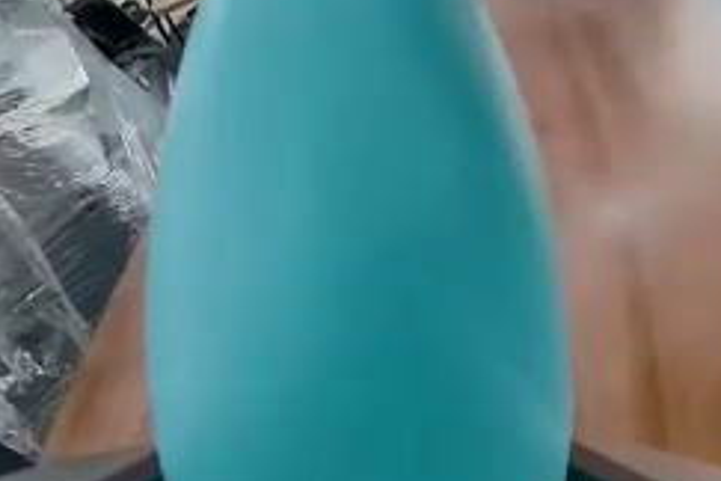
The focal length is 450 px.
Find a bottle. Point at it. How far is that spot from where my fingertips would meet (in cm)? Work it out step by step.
Where the fingertips would meet: at (402, 430), depth ≈ 11.0 cm
Bottle: at (357, 298), depth ≈ 4.9 cm
Forward = object depth - fingertip depth = 4.9 - 11.0 = -6.1 cm
Right of the fingertips ≈ -1.0 cm
Down from the fingertips ≈ -4.5 cm
Straight-line distance = √(forward² + right² + down²) = √((-6.1)² + (-1.0)² + (-4.5)²) = 7.6 cm
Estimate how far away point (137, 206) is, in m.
0.580
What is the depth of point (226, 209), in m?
0.051
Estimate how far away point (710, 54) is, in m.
0.292
